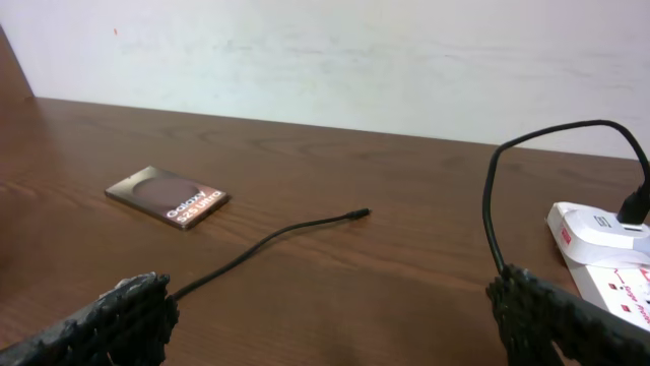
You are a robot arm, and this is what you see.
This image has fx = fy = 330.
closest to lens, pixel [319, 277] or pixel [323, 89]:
pixel [319, 277]
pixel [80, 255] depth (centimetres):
35.8
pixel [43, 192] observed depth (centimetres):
47.6
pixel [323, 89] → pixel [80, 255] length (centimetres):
43.7
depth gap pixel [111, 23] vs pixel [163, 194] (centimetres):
23.6
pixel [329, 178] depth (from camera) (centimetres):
47.7
